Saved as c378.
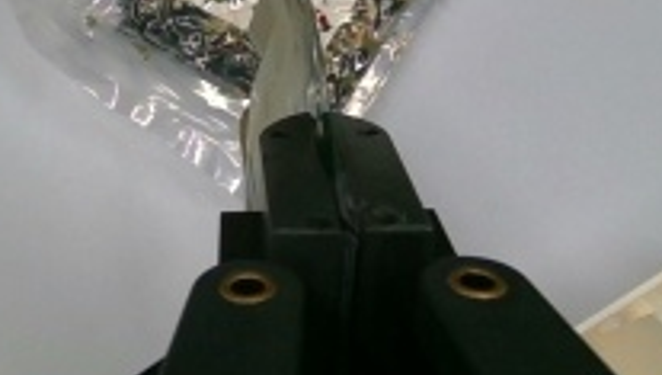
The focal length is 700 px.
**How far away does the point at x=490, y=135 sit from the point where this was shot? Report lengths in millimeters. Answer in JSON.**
{"estimate_mm": 372}

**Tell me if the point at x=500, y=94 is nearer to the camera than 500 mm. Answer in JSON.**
{"estimate": true}

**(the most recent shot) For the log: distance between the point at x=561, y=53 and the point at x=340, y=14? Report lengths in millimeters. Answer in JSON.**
{"estimate_mm": 125}

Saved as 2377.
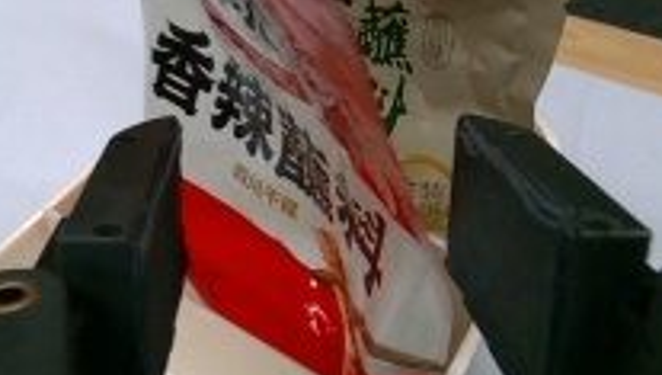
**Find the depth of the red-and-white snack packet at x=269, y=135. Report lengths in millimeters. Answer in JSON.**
{"estimate_mm": 192}

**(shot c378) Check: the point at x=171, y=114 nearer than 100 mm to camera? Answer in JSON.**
{"estimate": false}

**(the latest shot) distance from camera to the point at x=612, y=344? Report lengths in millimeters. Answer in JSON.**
{"estimate_mm": 79}

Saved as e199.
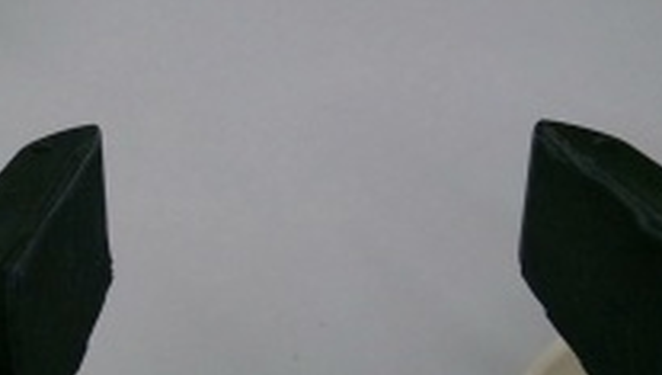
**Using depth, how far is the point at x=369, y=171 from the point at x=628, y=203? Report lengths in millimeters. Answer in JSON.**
{"estimate_mm": 180}

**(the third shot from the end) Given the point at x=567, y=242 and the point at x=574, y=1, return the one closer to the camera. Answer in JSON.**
{"estimate": "point at x=567, y=242"}

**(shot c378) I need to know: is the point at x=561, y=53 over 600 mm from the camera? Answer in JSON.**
{"estimate": false}

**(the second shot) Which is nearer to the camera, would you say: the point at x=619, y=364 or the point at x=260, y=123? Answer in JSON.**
{"estimate": "point at x=619, y=364"}

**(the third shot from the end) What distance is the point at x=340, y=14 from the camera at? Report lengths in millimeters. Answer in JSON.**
{"estimate_mm": 378}

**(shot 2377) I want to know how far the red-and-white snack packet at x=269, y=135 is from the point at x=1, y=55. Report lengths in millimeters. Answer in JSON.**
{"estimate_mm": 243}

